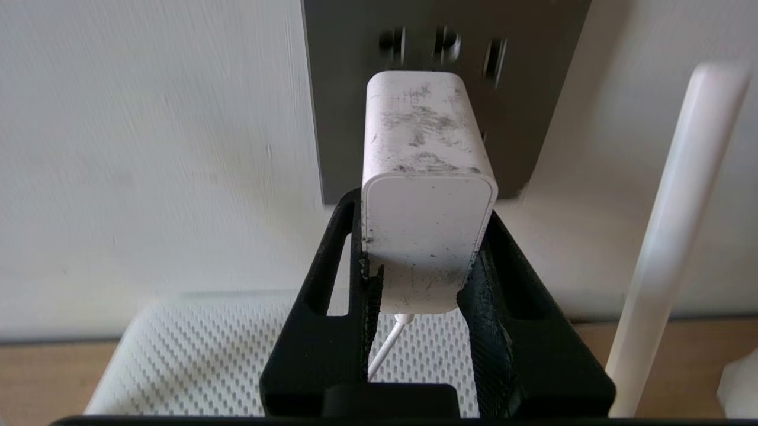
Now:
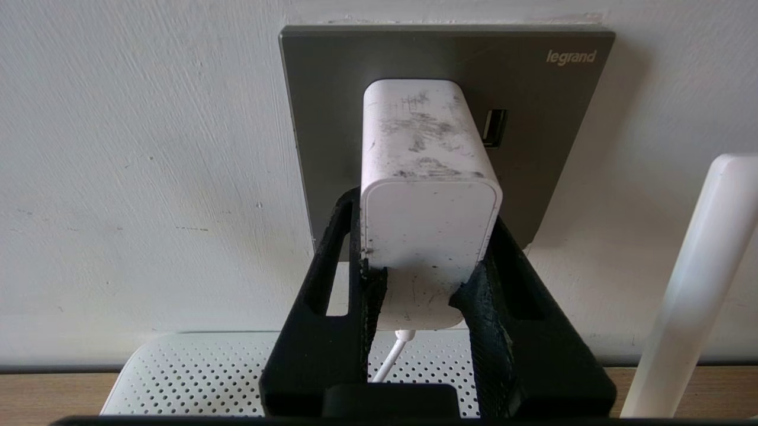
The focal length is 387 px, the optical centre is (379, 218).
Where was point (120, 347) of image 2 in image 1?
[122, 312]
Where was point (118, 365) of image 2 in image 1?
[118, 334]
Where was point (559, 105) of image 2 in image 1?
[552, 36]
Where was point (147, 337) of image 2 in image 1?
[149, 302]
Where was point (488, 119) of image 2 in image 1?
[488, 50]
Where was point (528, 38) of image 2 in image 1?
out of view
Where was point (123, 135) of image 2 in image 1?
[139, 74]
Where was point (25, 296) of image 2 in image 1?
[28, 257]
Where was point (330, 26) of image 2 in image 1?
out of view
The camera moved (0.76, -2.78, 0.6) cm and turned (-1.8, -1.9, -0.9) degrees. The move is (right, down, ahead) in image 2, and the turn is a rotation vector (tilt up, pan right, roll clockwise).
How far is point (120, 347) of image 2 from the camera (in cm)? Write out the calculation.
In image 1: (122, 312)
Lens distortion: small
With the camera's turn undone = (122, 312) rotated by (1.8, 1.9, 0.9) degrees = (140, 294)
Shift in y = 294 - 347 = -53 px
Pixels from centre = 294 - 218 = 76 px
Depth = (focal length · move down - pixels from centre · move ahead) / shift = (387 · (-2.78) - 76 · 0.6) / (-53) = (-1075.86 - 45.6) / (-53) = -1121.46 / (-53) = 21.2 cm
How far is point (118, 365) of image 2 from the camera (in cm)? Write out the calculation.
In image 1: (118, 334)
Lens distortion: small
With the camera's turn undone = (118, 334) rotated by (1.8, 1.9, 0.9) degrees = (137, 315)
Shift in y = 315 - 365 = -50 px
Pixels from centre = 315 - 218 = 97 px
Depth = (focal length · move down - pixels from centre · move ahead) / shift = (387 · (-2.78) - 97 · 0.6) / (-50) = (-1075.86 - 58.2) / (-50) = -1134.06 / (-50) = 22.7 cm
